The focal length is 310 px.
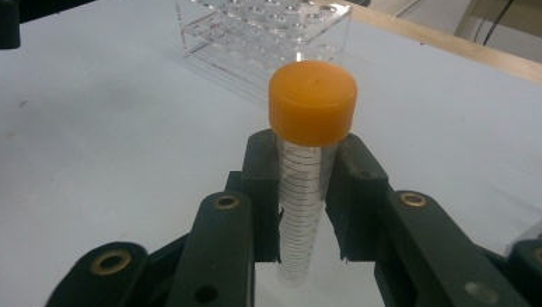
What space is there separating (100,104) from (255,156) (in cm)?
25.9

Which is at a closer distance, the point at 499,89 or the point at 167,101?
the point at 167,101

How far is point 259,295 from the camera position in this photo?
7.00 inches

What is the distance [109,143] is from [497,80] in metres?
0.405

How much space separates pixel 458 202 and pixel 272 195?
0.683 ft

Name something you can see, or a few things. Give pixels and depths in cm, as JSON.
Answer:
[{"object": "orange cap", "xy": [313, 101], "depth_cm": 6.0}]

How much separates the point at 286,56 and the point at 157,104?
12.8cm

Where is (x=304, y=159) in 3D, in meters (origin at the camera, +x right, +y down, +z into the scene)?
(0.008, 0.001, 0.074)

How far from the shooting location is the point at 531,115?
11.68 inches

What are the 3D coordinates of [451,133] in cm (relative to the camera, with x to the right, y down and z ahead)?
(16.7, -1.8, 27.6)

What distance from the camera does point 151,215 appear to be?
0.692 feet

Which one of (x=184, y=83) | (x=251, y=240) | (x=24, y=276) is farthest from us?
(x=184, y=83)

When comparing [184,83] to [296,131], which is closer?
[296,131]

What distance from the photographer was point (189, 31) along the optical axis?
319 millimetres

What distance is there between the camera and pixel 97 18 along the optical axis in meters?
0.398

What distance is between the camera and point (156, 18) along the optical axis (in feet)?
1.331

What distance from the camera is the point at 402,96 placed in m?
0.311

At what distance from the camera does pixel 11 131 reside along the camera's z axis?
0.259 metres
